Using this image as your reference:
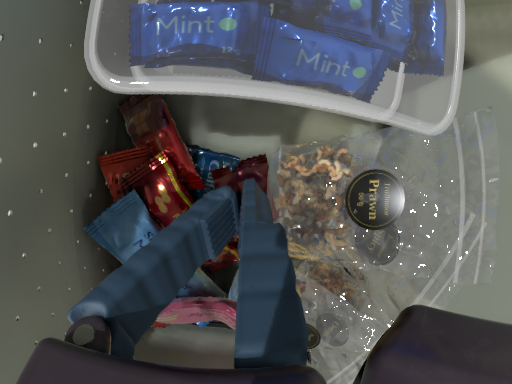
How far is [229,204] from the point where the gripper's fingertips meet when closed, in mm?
33

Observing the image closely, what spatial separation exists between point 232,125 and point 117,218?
118 millimetres

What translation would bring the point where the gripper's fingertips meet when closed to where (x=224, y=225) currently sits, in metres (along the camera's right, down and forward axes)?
(-0.013, 0.017, -0.035)

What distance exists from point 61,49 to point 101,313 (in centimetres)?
13.6

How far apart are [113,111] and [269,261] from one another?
0.172 metres

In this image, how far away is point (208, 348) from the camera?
216mm

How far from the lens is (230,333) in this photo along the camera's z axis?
240 mm

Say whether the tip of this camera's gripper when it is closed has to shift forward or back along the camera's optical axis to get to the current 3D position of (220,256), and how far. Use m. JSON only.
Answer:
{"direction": "forward", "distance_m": 0.023}

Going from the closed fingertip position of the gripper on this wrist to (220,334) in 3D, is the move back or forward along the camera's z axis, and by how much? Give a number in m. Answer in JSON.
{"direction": "forward", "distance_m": 0.043}

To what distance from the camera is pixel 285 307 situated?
0.069m

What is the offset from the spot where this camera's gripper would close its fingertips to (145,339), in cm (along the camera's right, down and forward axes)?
(-11.3, 15.7, 0.9)

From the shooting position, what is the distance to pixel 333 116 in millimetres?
197

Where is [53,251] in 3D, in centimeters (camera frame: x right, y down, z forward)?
(-13.2, 3.9, 10.9)

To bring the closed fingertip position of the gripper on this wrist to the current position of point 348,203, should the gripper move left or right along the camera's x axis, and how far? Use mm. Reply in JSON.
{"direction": "right", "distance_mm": 71}

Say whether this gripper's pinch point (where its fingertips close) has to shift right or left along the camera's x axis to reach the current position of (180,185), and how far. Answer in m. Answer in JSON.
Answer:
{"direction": "left", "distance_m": 0.046}

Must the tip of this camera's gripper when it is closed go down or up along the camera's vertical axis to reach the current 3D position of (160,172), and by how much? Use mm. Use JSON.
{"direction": "up", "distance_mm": 20}

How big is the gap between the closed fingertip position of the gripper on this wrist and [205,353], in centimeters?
17.7

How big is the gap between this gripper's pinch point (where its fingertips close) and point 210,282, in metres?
0.091

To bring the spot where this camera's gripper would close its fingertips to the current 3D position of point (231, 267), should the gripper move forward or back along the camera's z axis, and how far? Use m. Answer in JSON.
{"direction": "forward", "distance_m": 0.062}

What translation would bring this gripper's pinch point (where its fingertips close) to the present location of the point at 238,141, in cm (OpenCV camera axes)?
(-0.6, -5.0, 0.4)
